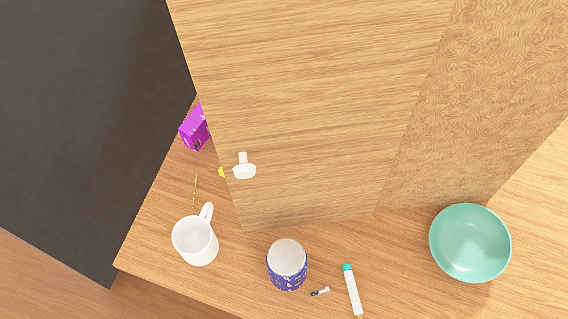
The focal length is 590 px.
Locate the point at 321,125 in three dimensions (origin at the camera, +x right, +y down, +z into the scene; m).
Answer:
(0.041, -0.038, 0.654)

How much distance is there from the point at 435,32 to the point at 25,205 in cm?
85.6

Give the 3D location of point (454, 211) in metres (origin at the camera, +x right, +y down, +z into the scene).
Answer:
(0.291, 0.089, 1.003)

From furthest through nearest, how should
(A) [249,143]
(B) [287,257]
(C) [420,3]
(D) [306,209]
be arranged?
(D) [306,209], (B) [287,257], (A) [249,143], (C) [420,3]

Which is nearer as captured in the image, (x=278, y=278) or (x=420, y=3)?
(x=420, y=3)

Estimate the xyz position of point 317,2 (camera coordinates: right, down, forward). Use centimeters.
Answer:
(2.6, -12.0, 45.0)

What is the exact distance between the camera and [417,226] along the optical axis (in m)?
1.015

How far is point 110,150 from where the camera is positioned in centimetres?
134.0

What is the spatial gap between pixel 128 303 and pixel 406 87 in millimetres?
1236

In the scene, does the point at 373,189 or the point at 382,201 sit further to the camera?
the point at 382,201

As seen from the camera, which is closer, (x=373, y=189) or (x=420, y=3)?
(x=420, y=3)

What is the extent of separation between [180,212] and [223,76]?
54.8cm

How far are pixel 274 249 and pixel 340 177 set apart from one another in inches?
6.08

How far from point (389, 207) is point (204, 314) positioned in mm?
768

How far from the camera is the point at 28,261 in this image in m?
1.653

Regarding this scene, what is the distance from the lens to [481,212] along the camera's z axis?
998 mm

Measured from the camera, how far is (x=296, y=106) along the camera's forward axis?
1.981 ft

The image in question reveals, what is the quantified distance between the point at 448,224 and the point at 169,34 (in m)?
0.823

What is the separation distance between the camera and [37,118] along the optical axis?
102.9 cm

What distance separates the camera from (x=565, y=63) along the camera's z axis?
60.1cm

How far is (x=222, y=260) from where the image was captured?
1002 millimetres

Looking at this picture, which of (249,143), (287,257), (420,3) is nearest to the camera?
(420,3)

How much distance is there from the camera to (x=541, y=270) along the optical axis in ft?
3.219
